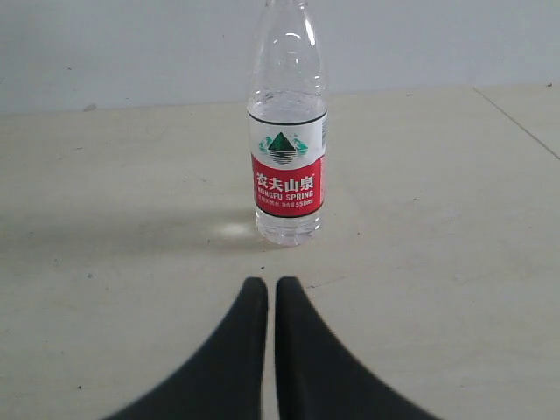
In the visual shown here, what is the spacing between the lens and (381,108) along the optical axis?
621 millimetres

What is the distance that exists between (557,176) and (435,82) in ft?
0.861

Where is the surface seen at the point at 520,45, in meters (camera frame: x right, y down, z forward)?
(0.356, -0.214, 0.641)

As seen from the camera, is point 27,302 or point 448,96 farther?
point 448,96

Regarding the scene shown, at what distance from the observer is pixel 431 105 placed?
624mm

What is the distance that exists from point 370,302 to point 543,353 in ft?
0.387

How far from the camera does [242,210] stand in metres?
0.438

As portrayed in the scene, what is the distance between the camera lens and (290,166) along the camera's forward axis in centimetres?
34.4

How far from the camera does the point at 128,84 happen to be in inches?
25.36

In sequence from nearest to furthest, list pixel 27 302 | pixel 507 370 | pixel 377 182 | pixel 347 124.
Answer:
pixel 507 370
pixel 27 302
pixel 377 182
pixel 347 124

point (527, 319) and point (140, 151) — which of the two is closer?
point (527, 319)

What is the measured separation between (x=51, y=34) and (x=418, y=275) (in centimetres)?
56.4

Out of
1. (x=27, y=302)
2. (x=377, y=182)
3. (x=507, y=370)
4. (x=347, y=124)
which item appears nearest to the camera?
(x=507, y=370)

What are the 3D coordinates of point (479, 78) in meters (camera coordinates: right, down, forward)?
(0.310, -0.174, 0.669)

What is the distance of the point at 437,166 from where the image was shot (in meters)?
0.489

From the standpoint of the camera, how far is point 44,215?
447 mm

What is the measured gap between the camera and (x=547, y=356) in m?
0.291

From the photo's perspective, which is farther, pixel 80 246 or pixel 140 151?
pixel 140 151

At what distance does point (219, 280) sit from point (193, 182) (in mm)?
156

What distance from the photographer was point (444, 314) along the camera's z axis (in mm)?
323

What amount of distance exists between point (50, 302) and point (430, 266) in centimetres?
31.3

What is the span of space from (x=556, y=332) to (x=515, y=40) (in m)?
0.484

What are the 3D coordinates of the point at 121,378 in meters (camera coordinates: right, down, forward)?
(-0.106, 0.126, 0.293)
